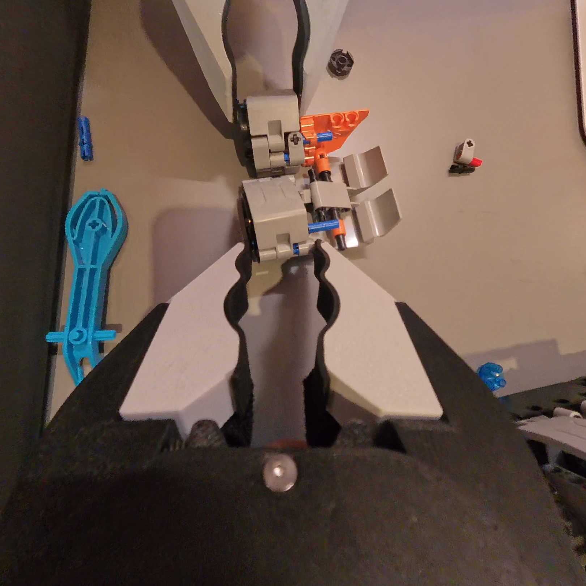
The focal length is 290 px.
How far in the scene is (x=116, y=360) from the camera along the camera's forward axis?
0.073 meters

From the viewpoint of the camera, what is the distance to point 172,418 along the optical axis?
0.208 feet

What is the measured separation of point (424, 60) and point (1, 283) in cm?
28.3

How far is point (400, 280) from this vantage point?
0.179m

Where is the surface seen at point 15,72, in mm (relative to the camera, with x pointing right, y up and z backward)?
(-134, 108, -128)

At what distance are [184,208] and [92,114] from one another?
0.243 ft

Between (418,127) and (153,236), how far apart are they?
0.184 meters

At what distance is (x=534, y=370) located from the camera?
0.189m

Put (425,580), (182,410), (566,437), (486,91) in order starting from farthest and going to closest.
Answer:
1. (486,91)
2. (566,437)
3. (182,410)
4. (425,580)

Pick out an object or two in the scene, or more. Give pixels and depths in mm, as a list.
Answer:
- blue pin (325,227): 144 mm

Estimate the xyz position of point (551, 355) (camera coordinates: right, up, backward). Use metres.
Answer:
(0.162, -0.038, -0.192)

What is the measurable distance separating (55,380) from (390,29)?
0.977 feet

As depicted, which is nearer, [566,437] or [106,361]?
[106,361]

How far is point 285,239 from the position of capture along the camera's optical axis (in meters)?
0.135

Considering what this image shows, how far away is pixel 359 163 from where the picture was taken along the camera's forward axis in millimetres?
165

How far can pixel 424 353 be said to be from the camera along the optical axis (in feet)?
0.259

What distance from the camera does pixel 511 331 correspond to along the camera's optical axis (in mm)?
189

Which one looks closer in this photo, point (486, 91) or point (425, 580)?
point (425, 580)
